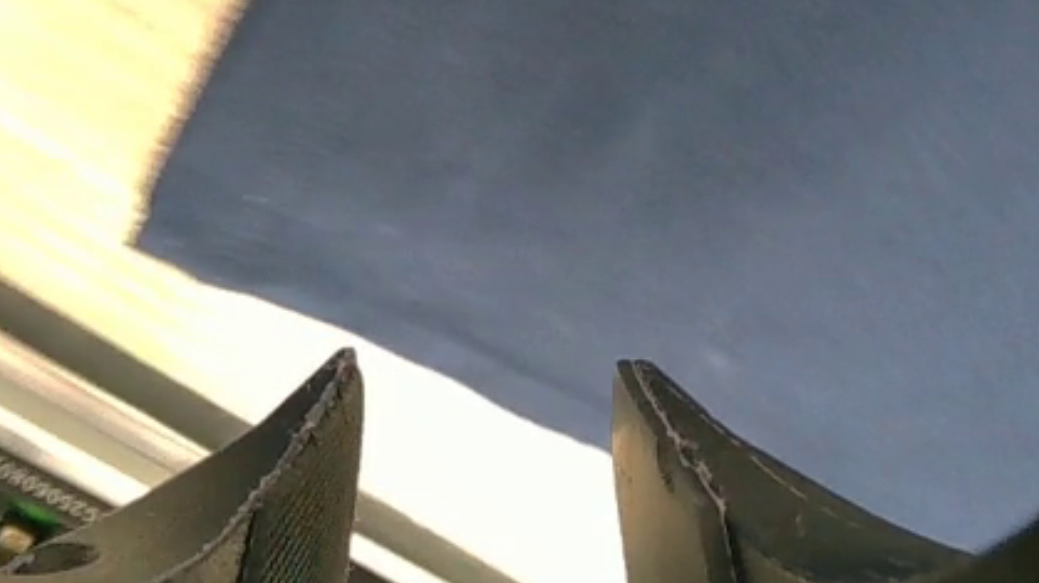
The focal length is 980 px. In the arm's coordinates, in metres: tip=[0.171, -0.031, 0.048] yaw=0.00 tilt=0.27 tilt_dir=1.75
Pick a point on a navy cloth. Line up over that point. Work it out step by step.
Navy cloth: at (807, 35)
Going straight down, the gripper lands at: (505, 236)
Offset right in the image ~ 0.048 m
Offset up in the image ~ 0.042 m
Image right, in the arm's axes = (cos(yaw), sin(yaw)) = (cos(0.00), sin(0.00)) = (1.000, 0.000)
Image up, in the arm's axes = (-sin(yaw), cos(yaw)) = (0.000, 1.000)
Move = offset right * image right + offset up * image up = 0.048 * (1.000, 0.000) + 0.042 * (0.000, 1.000) = (0.048, 0.042) m
New position = tip + move = (0.171, -0.031) + (0.048, 0.042) = (0.219, 0.011) m
Distance to move = sqrt(0.048**2 + 0.042**2) = 0.064 m
Lined up already (within 0.02 m)? 0.064 >= 0.02, so no
